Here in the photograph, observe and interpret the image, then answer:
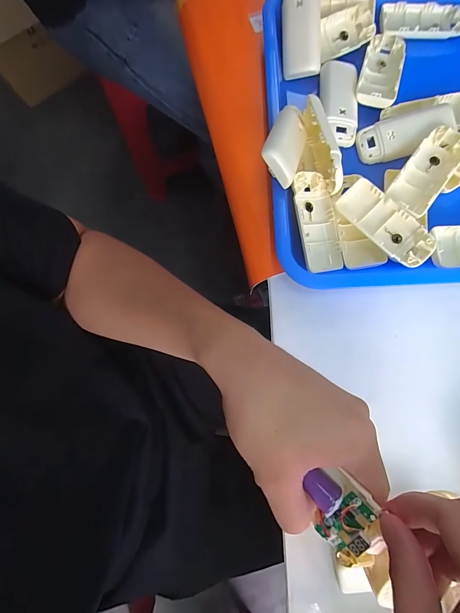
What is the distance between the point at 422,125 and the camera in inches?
13.24

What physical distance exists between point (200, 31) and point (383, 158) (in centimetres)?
32.3

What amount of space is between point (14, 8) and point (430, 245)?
132.8 centimetres

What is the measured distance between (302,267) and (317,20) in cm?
30.4

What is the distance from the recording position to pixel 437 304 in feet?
1.059

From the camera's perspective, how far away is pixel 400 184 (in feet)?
1.074

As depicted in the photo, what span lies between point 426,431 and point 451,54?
18.38 inches

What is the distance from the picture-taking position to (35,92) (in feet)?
3.890

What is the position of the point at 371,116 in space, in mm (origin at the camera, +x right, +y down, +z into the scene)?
(167, -222, 363)

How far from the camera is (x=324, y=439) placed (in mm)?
178

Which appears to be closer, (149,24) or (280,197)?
(280,197)

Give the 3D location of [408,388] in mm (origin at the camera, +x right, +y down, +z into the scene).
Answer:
(190, 86, 325)

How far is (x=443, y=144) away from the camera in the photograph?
1.107 ft

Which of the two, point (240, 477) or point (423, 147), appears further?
point (240, 477)

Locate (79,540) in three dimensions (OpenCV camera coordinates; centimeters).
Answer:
(-11.4, 18.0, 25.9)

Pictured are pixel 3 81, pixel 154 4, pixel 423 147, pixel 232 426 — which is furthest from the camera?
pixel 3 81

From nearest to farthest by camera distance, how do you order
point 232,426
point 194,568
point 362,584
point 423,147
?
point 232,426, point 362,584, point 423,147, point 194,568

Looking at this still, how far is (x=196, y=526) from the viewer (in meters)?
0.460

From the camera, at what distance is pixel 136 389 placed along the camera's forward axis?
400mm

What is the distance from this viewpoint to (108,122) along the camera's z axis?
1.153 meters

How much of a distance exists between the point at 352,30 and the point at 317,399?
44.5cm

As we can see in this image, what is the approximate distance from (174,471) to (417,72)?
2.011 ft

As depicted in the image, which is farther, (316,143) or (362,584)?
(316,143)
